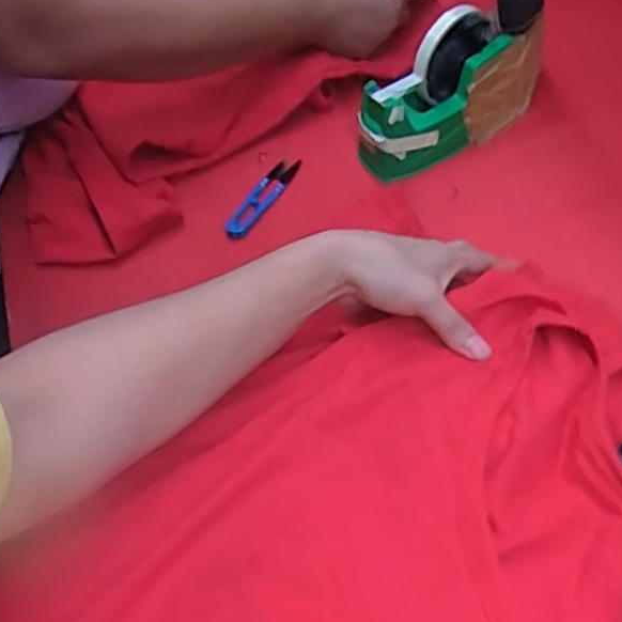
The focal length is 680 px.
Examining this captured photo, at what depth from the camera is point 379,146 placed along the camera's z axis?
58.9 cm

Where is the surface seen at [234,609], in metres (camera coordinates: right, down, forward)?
(-0.043, 0.168, 0.373)

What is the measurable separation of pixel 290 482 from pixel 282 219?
0.284m

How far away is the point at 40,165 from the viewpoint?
2.194ft

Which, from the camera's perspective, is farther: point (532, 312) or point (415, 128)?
point (415, 128)

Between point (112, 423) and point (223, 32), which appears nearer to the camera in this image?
point (112, 423)

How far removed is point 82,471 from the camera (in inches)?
13.77

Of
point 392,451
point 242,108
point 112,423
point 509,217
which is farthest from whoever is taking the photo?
point 242,108

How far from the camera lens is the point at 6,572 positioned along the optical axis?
1.250 feet

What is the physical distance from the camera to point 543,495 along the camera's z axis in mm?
370

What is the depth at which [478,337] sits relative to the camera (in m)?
0.436

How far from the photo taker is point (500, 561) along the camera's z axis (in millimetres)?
360

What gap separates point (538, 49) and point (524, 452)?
389 millimetres

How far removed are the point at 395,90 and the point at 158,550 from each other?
41.0 cm

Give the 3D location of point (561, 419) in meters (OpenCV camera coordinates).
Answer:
(0.145, 0.063, 0.385)

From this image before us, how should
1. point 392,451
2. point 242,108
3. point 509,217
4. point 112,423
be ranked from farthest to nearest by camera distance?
point 242,108, point 509,217, point 392,451, point 112,423

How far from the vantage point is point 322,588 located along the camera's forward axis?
14.68 inches

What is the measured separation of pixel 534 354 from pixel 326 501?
6.07 inches

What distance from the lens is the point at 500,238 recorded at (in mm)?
552

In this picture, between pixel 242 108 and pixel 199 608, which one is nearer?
pixel 199 608

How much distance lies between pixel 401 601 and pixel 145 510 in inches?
6.14

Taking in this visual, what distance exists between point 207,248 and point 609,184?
34.9 centimetres

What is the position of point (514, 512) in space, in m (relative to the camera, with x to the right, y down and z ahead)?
(0.113, 0.112, 0.369)
